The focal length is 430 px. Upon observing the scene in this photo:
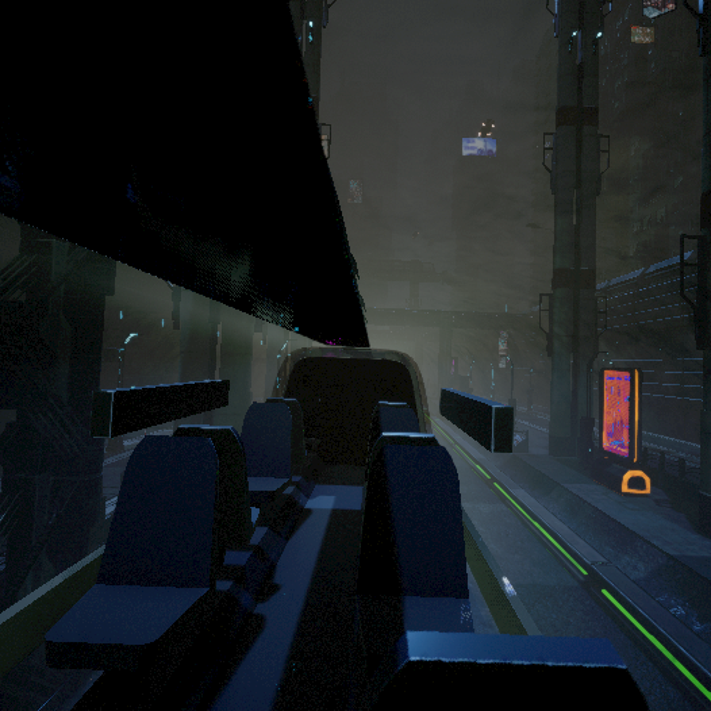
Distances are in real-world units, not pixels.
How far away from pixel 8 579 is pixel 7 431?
1.84 metres

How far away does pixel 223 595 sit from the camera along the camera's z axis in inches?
103

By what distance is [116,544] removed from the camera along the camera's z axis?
2127 millimetres

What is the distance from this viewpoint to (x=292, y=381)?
7.23 meters

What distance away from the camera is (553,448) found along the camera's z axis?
2266 centimetres

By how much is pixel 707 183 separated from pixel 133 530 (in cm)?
1664

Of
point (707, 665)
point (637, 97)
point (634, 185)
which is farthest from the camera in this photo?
point (634, 185)

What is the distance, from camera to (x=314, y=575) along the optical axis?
10.5 ft

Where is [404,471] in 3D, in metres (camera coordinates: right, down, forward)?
(0.25, 0.58, 2.16)

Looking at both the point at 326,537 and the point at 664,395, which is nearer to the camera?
the point at 326,537

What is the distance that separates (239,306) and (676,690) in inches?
419

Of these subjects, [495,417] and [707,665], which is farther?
[707,665]

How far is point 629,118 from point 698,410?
2071 inches

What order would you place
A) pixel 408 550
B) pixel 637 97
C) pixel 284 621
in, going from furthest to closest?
pixel 637 97
pixel 284 621
pixel 408 550

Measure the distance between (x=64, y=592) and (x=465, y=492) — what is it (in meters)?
19.5

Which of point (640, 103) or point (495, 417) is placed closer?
point (495, 417)

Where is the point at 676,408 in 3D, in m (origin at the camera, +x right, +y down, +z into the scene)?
(24.03, 4.01, 31.22)

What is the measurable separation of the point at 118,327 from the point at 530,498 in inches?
1053

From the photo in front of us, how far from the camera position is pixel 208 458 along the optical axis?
2.21 meters

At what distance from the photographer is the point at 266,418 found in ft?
13.6

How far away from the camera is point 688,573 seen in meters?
10.2

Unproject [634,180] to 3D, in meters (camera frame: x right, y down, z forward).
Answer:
(40.72, -25.41, 60.42)

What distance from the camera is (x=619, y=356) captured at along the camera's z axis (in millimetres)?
38898
